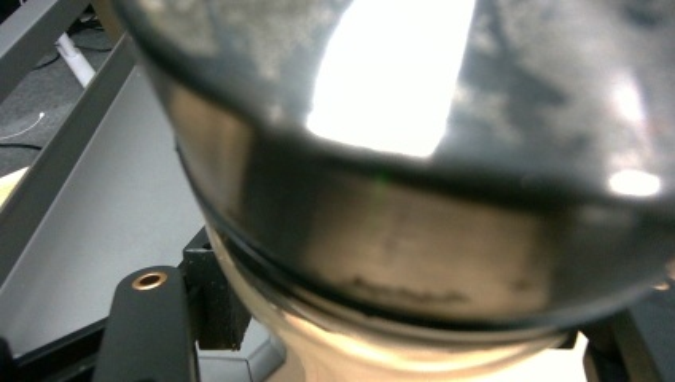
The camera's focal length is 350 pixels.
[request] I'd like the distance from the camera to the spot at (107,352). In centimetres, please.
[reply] 5.2 centimetres
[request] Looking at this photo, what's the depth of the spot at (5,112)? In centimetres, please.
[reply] 138.5 centimetres
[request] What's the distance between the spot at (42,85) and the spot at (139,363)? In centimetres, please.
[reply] 199.0 centimetres
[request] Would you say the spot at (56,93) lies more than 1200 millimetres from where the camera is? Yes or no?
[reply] Yes
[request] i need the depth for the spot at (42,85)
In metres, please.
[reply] 1.504 metres
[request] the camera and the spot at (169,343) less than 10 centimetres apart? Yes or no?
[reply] Yes
